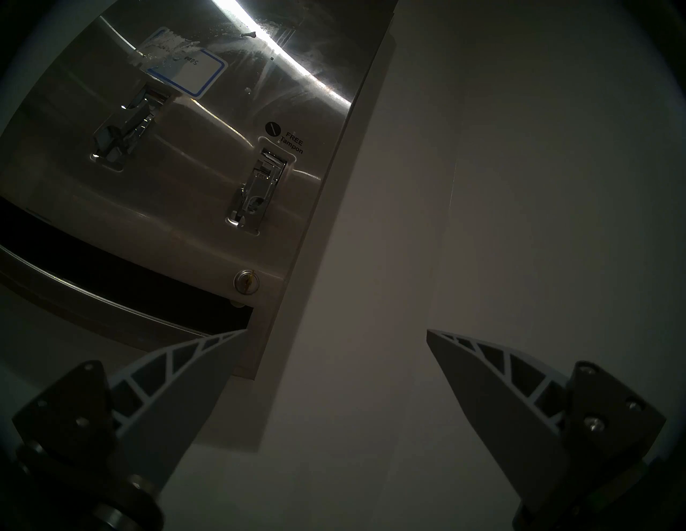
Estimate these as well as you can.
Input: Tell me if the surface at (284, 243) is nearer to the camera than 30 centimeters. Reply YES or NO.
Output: YES.
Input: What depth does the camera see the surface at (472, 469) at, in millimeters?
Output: About 295 millimeters.
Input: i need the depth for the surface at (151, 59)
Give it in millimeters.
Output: About 194 millimeters.
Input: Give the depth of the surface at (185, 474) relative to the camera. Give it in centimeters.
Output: About 22.7 centimeters.
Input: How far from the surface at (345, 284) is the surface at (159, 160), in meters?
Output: About 0.247 meters.
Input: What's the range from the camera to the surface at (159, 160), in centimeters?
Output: About 20.0 centimeters.
